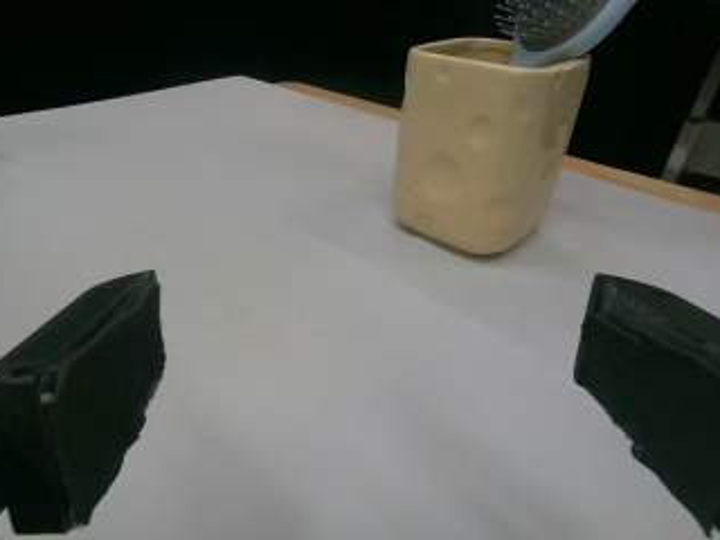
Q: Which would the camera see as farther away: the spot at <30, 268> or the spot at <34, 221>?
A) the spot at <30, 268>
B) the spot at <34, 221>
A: B
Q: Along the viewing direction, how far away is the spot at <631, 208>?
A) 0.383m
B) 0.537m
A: A
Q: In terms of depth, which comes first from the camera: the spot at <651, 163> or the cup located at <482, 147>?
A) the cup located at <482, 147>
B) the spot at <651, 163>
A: A
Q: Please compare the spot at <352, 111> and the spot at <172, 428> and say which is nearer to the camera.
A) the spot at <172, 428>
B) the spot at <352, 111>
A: A
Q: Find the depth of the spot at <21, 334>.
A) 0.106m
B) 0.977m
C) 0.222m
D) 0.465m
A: C
